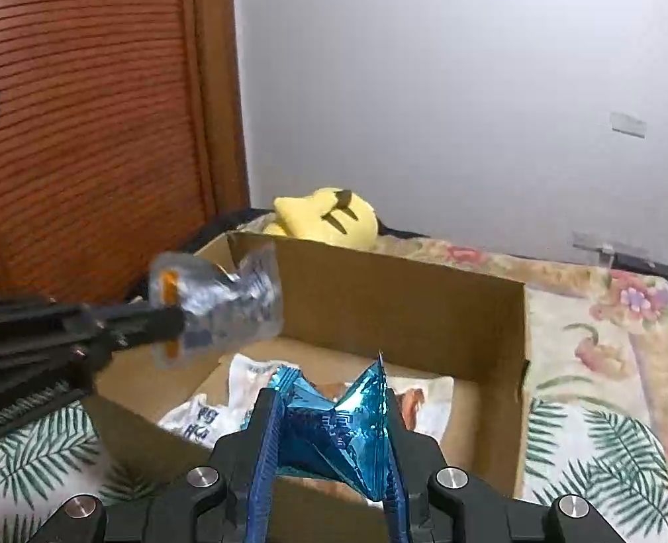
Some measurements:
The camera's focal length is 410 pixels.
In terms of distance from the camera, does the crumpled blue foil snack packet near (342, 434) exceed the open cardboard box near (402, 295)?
nope
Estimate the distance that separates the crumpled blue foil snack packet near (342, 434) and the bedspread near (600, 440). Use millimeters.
347 mm
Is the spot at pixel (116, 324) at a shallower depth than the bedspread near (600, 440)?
yep
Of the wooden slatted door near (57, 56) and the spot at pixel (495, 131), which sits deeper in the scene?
the spot at pixel (495, 131)
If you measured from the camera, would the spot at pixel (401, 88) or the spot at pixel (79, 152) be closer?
the spot at pixel (79, 152)
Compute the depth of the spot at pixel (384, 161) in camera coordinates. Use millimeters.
1972 mm
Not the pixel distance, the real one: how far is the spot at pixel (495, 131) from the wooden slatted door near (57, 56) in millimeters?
1694 mm
